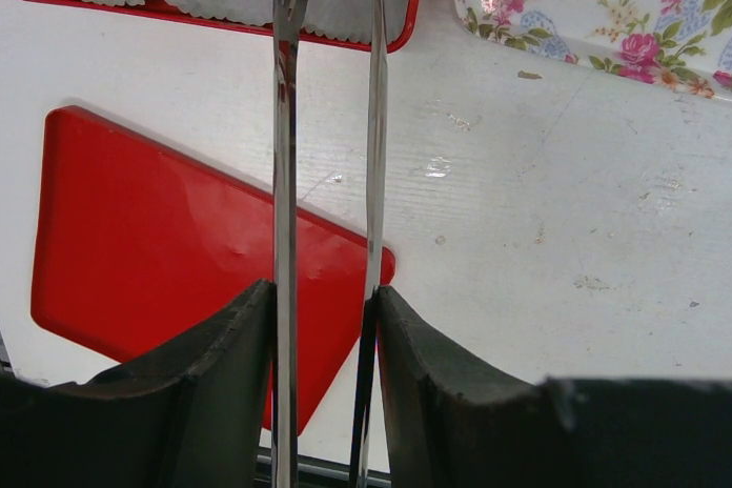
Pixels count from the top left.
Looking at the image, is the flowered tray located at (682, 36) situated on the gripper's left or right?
The answer is right.
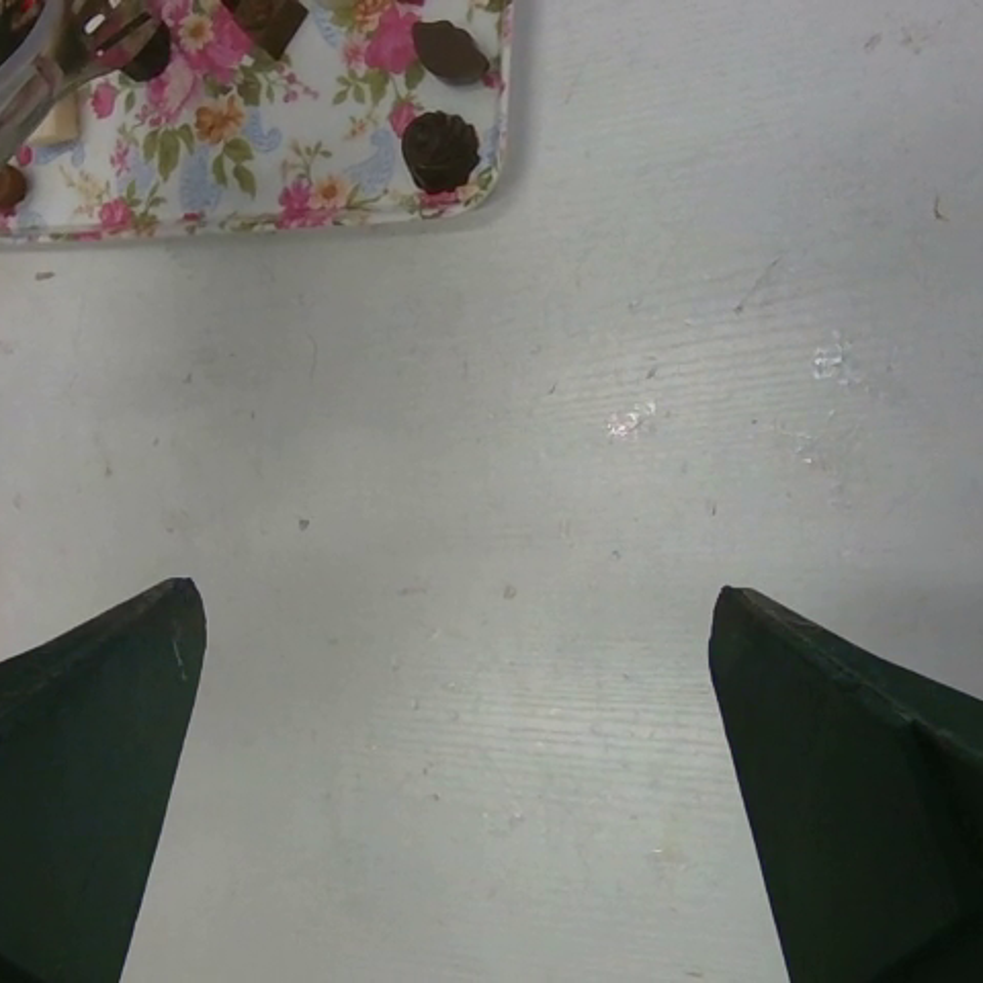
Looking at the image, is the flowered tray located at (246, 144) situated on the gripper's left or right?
The answer is left.
